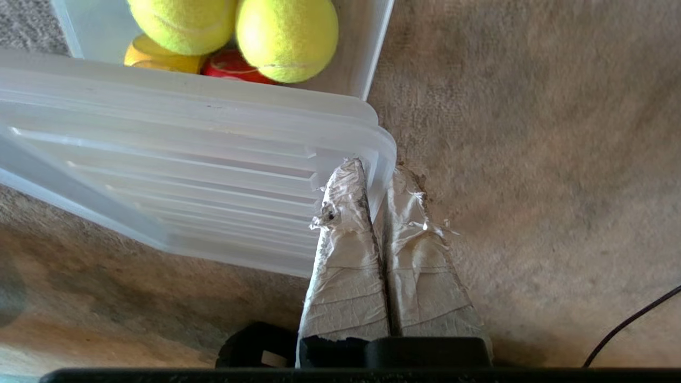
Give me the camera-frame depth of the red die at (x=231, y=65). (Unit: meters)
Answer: 0.244
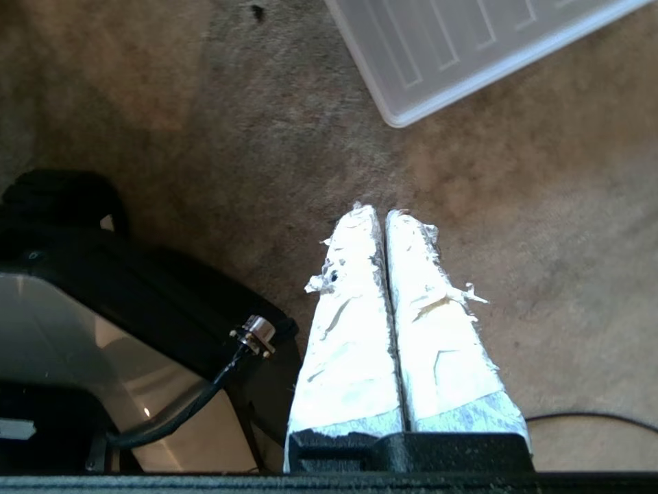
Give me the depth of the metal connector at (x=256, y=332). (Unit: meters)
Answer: 0.332
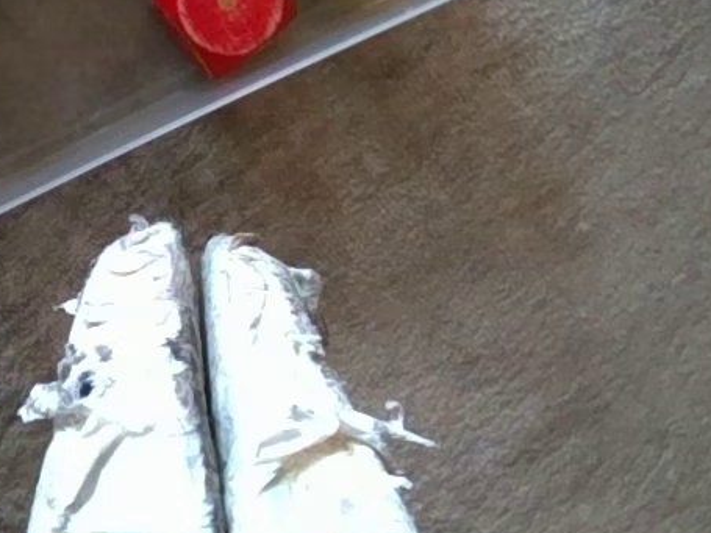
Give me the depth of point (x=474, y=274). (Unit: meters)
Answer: 0.545
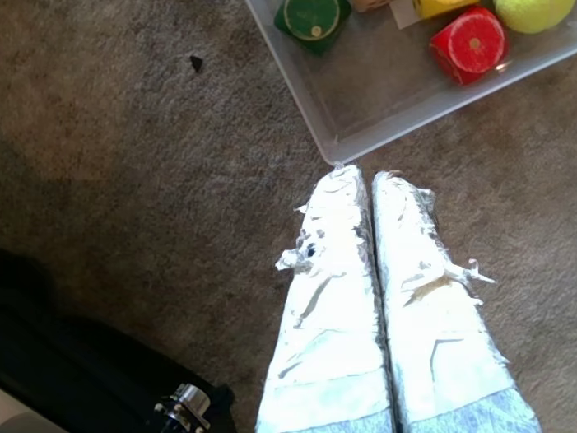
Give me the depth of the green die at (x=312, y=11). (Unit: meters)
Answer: 0.427
